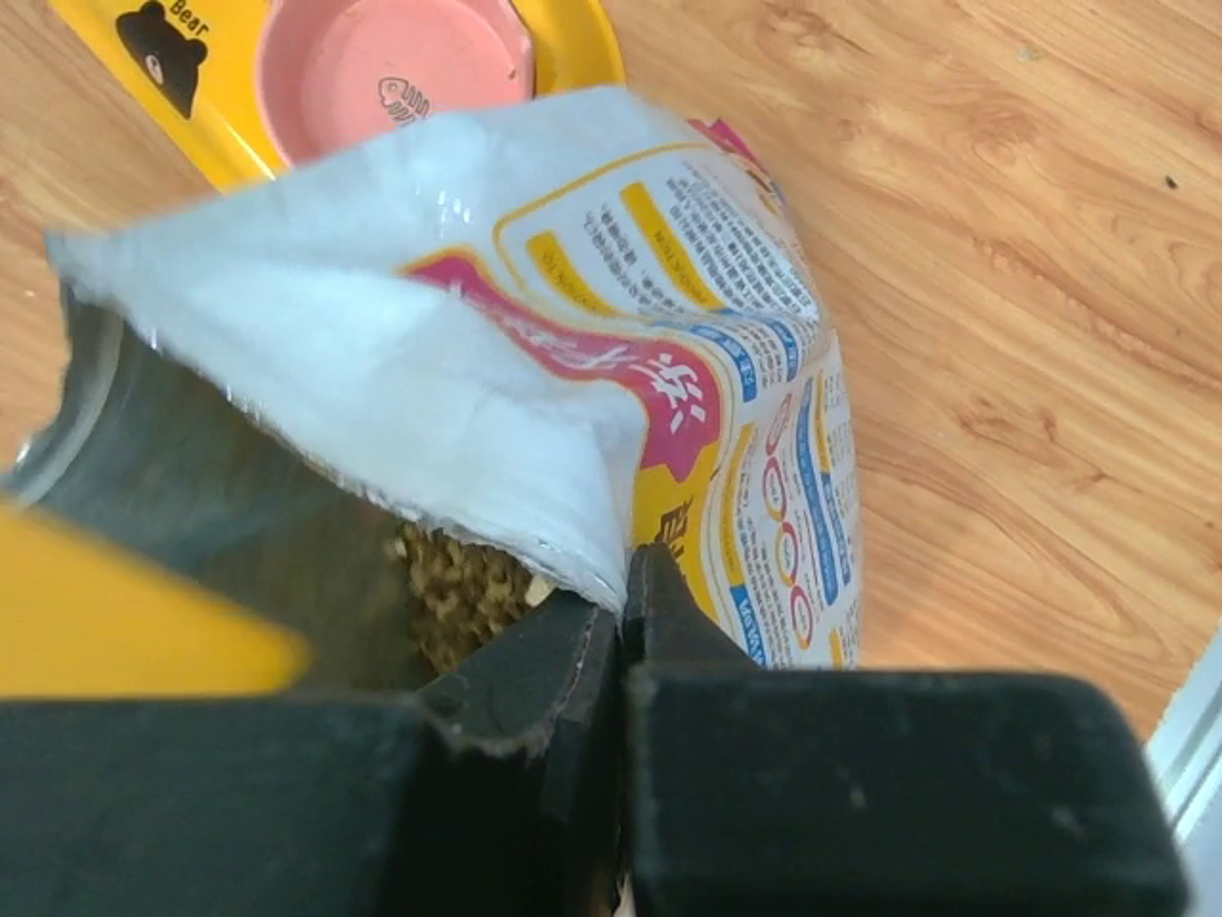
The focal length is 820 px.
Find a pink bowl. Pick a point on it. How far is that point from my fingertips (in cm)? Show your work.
Where the fingertips would meet: pixel (631, 553), depth ≈ 14.9 cm
Pink bowl: pixel (371, 65), depth ≈ 40.1 cm
Ahead = object depth − fingertip depth = 40.1 − 14.9 = 25.2 cm
Right of the fingertips ≈ -13.8 cm
Down from the fingertips ≈ -20.9 cm
Total distance = √(ahead² + right² + down²) = √(25.2² + (-13.8)² + (-20.9)²) = 35.5 cm
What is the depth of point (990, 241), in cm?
42.9
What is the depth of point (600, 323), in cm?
17.9
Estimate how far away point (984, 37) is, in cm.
42.1
